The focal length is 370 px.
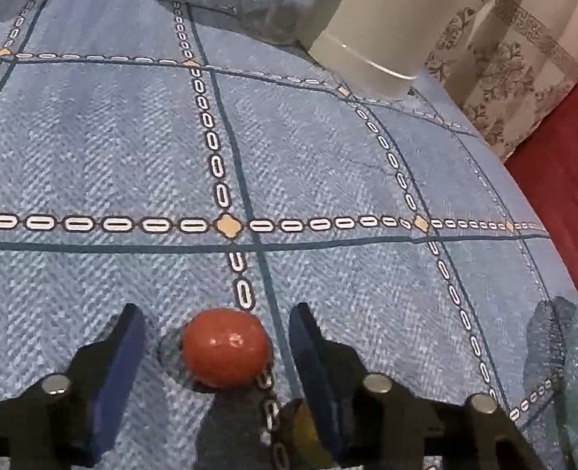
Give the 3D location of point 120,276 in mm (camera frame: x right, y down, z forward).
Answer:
(-61, 16, 125)

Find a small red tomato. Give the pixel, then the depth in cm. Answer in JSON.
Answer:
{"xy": [225, 347], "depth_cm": 10.7}

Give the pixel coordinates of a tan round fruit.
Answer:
(312, 443)

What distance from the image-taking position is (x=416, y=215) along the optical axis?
0.223m

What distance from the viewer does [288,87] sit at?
0.815 ft

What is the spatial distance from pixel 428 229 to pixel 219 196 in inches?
5.17

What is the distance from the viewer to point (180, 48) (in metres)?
0.228

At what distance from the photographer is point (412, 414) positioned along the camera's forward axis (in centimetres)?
7.1

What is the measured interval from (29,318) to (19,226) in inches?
1.50

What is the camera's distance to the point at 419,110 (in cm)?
33.5

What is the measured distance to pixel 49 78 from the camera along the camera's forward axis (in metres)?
0.161

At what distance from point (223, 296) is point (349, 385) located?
2.81 inches

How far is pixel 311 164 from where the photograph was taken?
0.670ft

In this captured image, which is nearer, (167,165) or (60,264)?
(60,264)

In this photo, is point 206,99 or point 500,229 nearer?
point 206,99

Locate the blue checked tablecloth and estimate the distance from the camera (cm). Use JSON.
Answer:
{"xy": [100, 145], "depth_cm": 15.2}

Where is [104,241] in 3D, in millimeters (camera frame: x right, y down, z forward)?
(-70, 3, 129)

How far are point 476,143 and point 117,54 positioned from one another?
350 mm

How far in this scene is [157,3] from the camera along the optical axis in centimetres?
26.4

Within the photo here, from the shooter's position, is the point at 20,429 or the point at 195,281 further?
the point at 195,281
